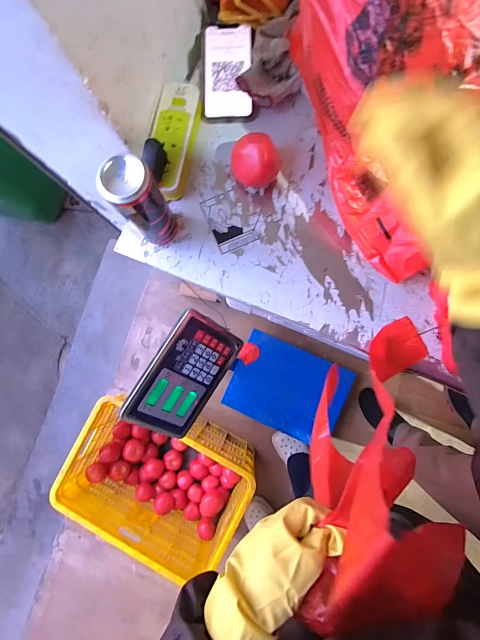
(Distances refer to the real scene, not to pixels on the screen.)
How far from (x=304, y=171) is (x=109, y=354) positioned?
1210 mm

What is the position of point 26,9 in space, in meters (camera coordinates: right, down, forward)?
(-0.166, -0.241, 0.250)

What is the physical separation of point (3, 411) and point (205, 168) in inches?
72.35

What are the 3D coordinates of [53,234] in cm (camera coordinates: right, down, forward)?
(-93.0, -42.5, 160.2)

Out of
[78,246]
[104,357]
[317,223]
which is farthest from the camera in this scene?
[78,246]

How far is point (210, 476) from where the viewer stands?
3.618 ft

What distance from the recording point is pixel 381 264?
0.422 m

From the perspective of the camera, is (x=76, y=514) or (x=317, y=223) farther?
(x=76, y=514)

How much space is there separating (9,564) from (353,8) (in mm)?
2158

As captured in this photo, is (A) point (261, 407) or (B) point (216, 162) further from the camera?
(A) point (261, 407)

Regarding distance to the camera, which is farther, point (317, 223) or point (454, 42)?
point (317, 223)

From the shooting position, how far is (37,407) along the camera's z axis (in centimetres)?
164.1

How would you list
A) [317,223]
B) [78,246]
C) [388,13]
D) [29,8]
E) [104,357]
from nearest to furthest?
[29,8], [388,13], [317,223], [104,357], [78,246]

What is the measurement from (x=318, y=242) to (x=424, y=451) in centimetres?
70.6

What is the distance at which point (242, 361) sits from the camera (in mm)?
1070

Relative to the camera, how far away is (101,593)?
1.204 metres

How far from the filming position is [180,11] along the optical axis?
0.437 meters

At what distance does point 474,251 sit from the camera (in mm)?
206

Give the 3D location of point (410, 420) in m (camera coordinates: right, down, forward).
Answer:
(0.561, 0.332, 1.057)

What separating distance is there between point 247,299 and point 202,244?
100 mm

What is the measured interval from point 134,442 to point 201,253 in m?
0.881

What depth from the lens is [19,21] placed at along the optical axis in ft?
0.858

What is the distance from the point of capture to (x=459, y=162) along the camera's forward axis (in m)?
0.188
